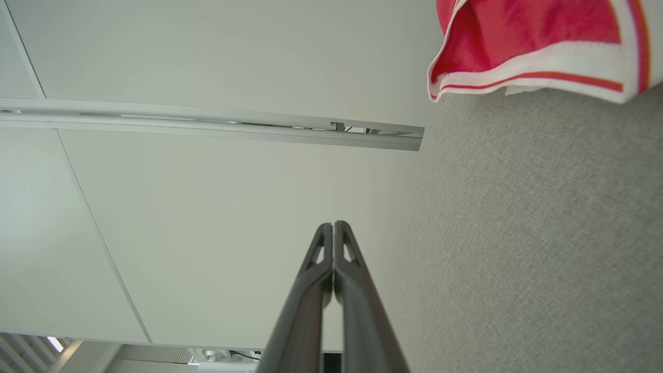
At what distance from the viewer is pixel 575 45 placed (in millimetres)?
115

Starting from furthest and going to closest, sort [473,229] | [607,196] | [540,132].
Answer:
1. [473,229]
2. [540,132]
3. [607,196]

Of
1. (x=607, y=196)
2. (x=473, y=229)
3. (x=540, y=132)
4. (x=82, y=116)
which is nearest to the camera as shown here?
(x=607, y=196)

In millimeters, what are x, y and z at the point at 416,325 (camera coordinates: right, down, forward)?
(115, 186, 333)

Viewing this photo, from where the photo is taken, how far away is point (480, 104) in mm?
228

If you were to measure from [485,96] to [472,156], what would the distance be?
0.054 m

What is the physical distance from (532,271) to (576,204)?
0.168ft

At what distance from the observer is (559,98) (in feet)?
0.485

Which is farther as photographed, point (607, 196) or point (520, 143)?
point (520, 143)

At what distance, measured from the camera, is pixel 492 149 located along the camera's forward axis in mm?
207

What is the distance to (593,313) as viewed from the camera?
119mm

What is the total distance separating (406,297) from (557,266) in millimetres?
273

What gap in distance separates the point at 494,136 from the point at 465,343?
0.591 feet

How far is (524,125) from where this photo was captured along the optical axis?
17.3 centimetres

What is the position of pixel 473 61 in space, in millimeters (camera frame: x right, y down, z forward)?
(111, -96, 194)

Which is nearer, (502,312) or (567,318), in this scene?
(567,318)

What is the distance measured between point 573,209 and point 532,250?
0.124 feet

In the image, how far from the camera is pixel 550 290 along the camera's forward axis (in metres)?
0.144

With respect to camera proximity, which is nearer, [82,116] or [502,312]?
[502,312]

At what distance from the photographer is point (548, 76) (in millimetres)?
128

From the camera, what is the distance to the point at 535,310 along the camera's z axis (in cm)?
15.3

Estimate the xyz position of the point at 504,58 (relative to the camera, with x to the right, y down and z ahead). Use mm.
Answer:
(116, -84, 166)

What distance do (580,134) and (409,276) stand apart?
29.3 cm
